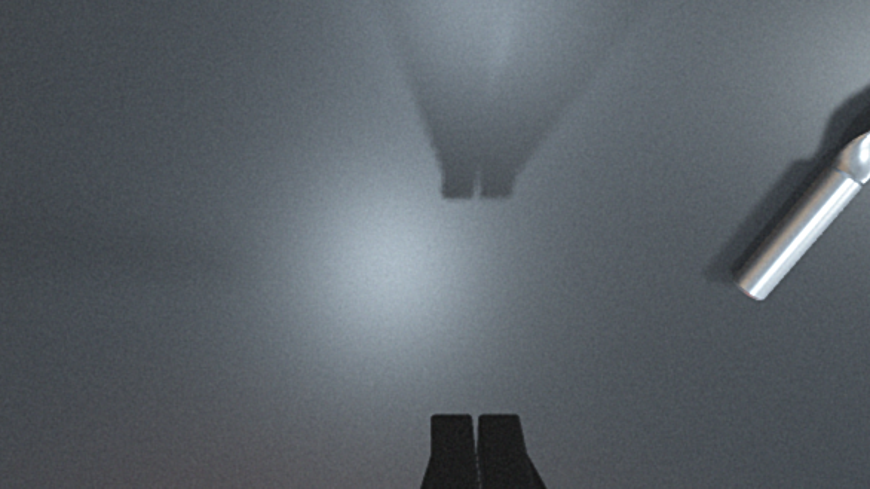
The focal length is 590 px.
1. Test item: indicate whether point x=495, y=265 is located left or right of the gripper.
right
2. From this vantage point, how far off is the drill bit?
149 mm
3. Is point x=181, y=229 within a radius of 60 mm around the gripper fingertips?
no
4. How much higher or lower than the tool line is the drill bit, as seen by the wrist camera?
up by 26 mm
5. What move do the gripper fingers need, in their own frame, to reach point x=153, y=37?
left by 73 mm; up by 67 mm; forward by 58 mm
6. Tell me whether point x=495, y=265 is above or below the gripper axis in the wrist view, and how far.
up by 6 mm
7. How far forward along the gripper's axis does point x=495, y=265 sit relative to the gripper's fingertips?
58 mm
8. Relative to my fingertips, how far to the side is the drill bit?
right by 91 mm
